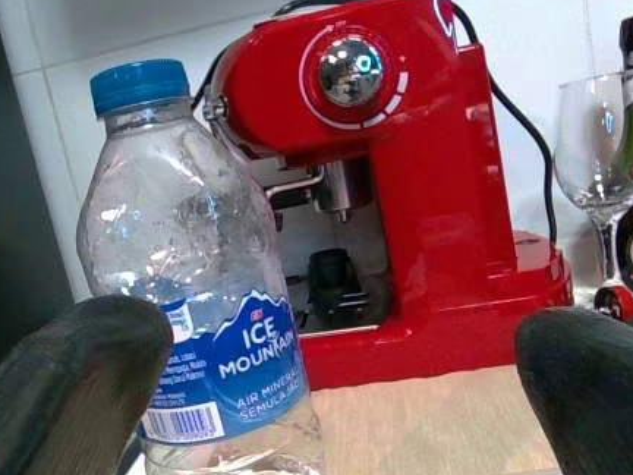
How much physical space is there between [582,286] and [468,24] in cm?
25.1

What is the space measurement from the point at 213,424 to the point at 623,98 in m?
0.456

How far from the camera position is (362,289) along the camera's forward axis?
0.563 meters

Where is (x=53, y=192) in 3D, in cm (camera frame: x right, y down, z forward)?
(-29.4, -5.0, 65.6)

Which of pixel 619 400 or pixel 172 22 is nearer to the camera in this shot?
pixel 619 400

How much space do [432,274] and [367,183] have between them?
0.108 m

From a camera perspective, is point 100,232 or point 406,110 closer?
point 100,232

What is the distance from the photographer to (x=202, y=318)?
0.563 feet

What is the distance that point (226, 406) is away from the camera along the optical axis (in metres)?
0.176

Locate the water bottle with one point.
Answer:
(205,358)

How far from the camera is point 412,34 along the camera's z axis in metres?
0.419

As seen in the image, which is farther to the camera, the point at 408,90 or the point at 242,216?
the point at 408,90

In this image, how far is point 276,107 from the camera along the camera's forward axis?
430mm

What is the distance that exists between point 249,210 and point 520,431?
0.783ft

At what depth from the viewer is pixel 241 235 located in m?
0.187

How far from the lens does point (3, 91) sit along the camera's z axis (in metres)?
0.564

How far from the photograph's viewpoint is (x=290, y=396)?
190mm

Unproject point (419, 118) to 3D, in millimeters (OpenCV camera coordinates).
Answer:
(72, -83, 428)
